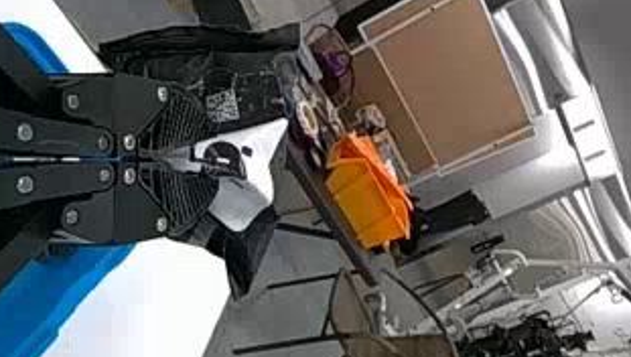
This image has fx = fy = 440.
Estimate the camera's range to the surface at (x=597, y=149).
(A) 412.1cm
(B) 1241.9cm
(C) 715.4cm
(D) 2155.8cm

A

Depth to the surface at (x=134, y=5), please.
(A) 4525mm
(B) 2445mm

B

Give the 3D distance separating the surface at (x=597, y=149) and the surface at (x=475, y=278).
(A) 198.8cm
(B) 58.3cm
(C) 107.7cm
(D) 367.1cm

A

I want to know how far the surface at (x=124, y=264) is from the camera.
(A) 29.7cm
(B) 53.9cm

B

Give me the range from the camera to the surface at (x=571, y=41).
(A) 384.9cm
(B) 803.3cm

A

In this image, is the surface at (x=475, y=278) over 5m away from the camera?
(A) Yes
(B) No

B

